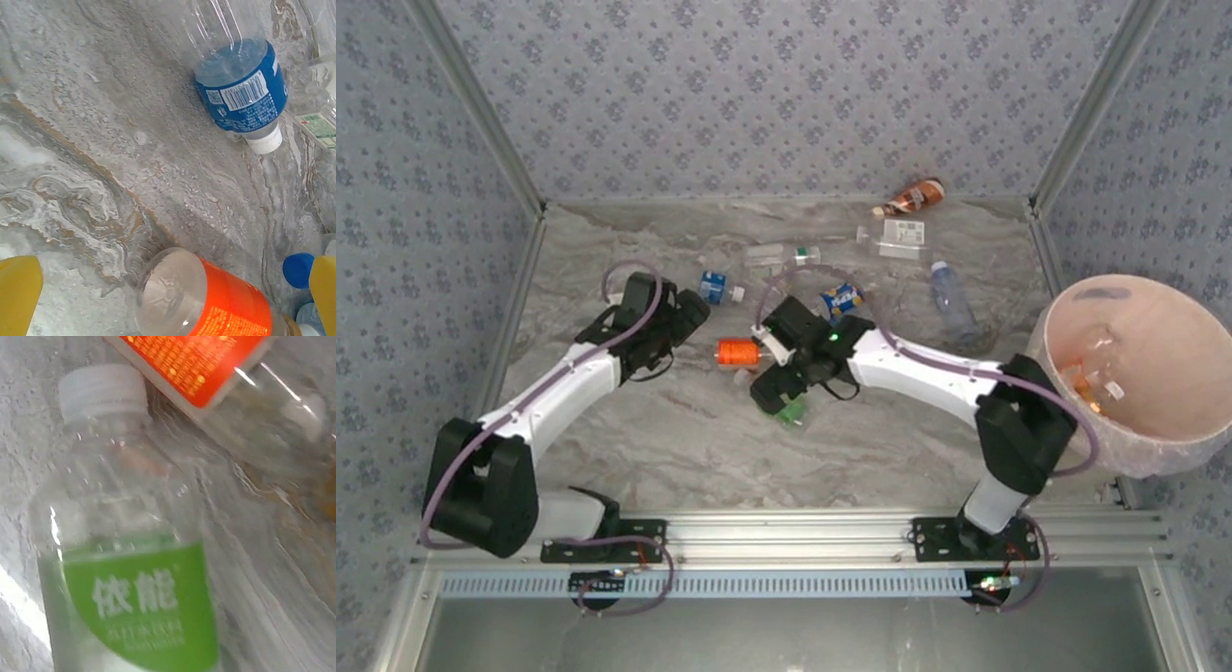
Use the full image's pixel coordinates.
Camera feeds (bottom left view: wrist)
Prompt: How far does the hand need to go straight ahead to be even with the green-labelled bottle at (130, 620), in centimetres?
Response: Approximately 2.9 cm.

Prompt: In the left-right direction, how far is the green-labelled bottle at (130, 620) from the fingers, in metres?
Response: Left: 0.014 m.

